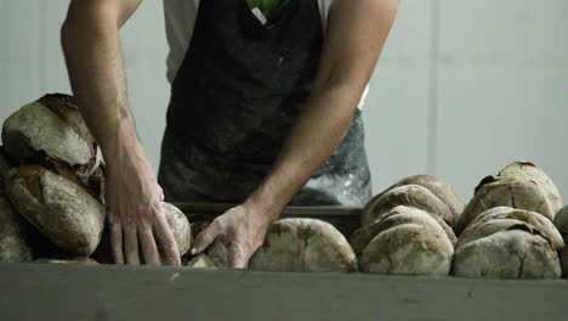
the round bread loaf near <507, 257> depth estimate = 2.35 m
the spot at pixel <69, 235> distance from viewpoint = 2.66 m
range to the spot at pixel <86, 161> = 2.99 m
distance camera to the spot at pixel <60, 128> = 2.97 m
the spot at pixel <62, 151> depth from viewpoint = 2.93 m
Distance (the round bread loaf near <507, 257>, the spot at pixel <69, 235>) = 0.85 m
